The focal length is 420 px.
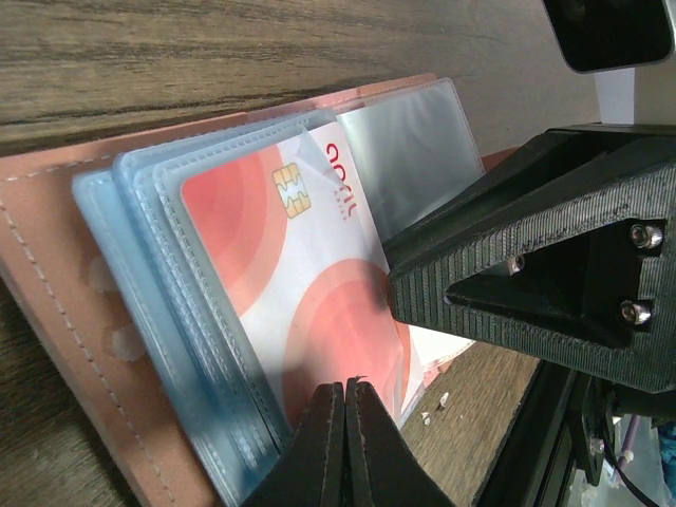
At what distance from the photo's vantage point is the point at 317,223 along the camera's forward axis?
3.96 inches

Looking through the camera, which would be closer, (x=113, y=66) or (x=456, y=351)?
(x=113, y=66)

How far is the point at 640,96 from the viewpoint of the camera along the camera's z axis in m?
0.14

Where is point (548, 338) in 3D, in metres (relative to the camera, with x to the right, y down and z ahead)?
(0.056, 0.022, 0.112)

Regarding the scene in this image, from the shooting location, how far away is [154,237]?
7.1 centimetres

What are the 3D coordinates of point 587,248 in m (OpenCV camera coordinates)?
(0.075, -0.003, 0.125)

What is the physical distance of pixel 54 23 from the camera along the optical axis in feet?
0.24

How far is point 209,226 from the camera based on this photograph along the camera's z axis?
7.8 centimetres

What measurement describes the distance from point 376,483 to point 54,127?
78 millimetres

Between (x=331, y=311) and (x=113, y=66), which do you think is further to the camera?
(x=331, y=311)

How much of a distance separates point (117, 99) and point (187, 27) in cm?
2.6

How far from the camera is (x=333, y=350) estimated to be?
10.1 cm

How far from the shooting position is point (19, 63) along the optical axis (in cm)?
6.9

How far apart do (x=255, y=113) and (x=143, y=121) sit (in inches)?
1.18

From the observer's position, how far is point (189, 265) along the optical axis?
0.07 meters

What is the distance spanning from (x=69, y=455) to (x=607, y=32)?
0.537 ft
